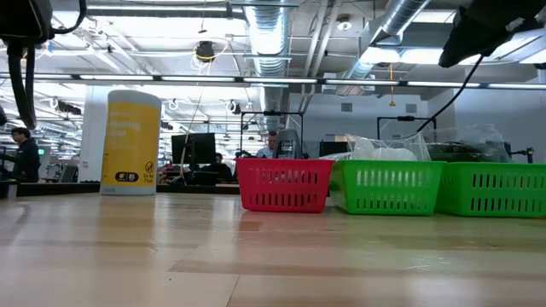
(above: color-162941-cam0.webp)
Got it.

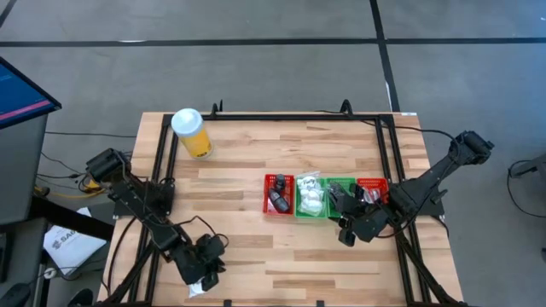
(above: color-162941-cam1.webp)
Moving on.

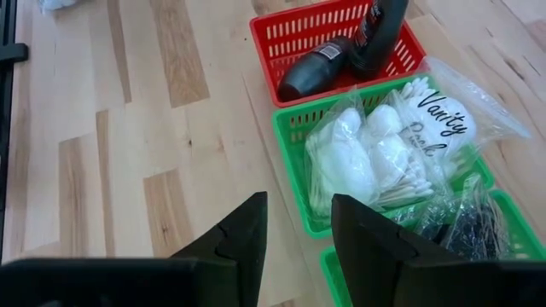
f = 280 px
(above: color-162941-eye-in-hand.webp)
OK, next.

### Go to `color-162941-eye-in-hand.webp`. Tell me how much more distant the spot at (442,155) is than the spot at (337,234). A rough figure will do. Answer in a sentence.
The depth gap between the spot at (337,234) and the farther spot at (442,155) is 121 mm.

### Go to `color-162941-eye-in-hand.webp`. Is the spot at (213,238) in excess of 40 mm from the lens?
Yes.

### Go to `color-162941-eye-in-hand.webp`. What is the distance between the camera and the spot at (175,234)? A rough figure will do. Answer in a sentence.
The distance between the camera and the spot at (175,234) comes out to 265 mm.

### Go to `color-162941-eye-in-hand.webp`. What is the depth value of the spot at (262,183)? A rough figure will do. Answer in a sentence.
The photo places the spot at (262,183) at a depth of 280 mm.

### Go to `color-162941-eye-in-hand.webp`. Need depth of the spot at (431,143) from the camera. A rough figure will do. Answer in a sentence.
Judging by eye, the spot at (431,143) is 221 mm from the camera.

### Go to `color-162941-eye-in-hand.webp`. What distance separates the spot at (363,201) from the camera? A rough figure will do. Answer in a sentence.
Judging by eye, the spot at (363,201) is 203 mm from the camera.

